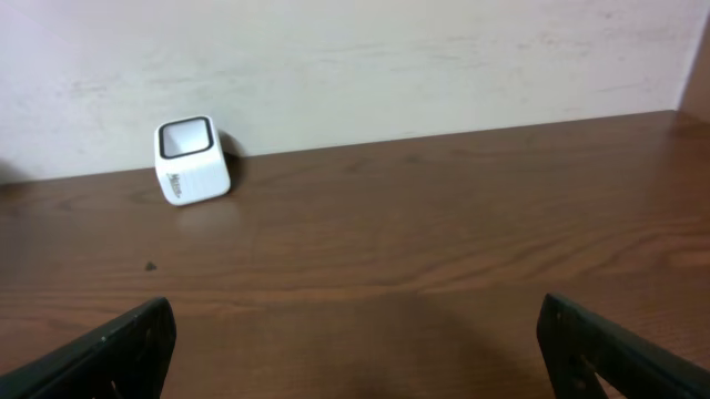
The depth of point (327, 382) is 26 centimetres.
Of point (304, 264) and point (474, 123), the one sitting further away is point (474, 123).
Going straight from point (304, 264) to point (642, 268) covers 31 centimetres.
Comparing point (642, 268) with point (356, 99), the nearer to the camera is point (642, 268).
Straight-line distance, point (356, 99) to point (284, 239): 27 centimetres.
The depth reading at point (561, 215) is 39 centimetres.
